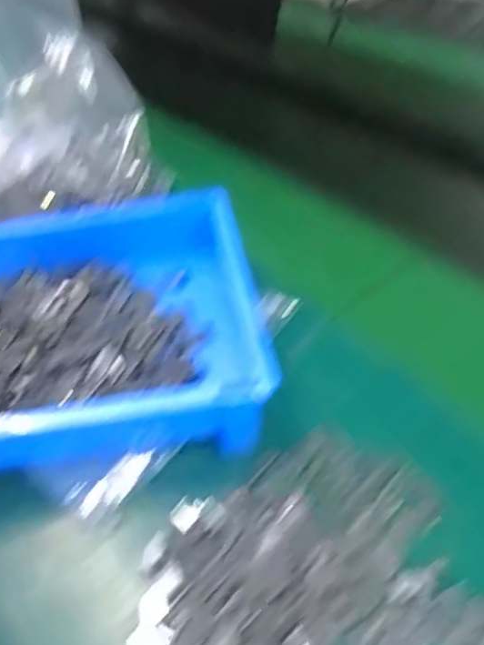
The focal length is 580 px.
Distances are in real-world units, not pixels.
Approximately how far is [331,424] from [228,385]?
0.300ft

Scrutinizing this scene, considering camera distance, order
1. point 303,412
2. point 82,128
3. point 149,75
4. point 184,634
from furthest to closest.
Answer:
1. point 149,75
2. point 82,128
3. point 303,412
4. point 184,634

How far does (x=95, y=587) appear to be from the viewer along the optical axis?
0.346 meters

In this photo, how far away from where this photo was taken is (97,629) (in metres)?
0.331

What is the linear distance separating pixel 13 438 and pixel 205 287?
19.1 cm

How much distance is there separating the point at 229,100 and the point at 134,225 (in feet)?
1.922

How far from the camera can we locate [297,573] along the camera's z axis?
0.336 metres

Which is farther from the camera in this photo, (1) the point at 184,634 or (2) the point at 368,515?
(2) the point at 368,515

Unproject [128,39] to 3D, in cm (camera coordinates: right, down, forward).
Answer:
(-19.3, -48.0, 94.1)

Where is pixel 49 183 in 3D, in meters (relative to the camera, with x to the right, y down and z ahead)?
(-0.164, -0.118, 0.470)

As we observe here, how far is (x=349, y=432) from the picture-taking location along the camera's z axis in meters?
0.404

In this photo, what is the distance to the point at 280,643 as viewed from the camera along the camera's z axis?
12.44 inches

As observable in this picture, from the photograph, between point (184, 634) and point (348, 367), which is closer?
point (184, 634)

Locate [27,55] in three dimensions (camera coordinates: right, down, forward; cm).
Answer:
(-19.0, -23.7, 48.4)

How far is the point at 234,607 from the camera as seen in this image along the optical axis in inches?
12.79

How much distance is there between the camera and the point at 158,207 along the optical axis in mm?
483

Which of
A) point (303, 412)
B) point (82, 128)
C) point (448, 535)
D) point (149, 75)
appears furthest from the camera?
point (149, 75)

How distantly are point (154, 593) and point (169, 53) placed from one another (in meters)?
0.871

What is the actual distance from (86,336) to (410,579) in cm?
26.4

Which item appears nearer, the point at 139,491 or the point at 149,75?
the point at 139,491

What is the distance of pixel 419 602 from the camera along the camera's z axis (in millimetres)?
333

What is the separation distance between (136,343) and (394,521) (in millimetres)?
211

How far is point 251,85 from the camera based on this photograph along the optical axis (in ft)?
3.043
